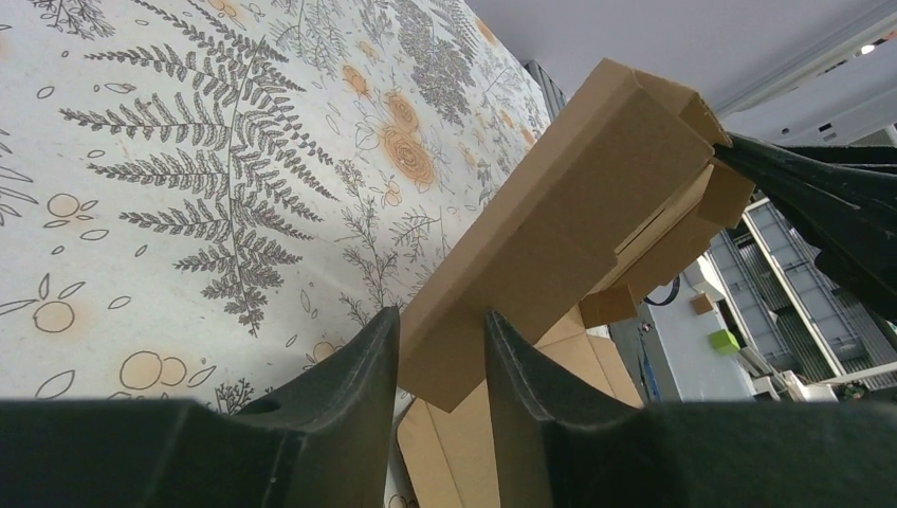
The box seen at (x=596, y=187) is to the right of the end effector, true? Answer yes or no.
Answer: yes
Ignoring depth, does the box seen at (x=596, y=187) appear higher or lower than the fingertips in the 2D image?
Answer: higher
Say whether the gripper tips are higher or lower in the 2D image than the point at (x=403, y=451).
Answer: higher
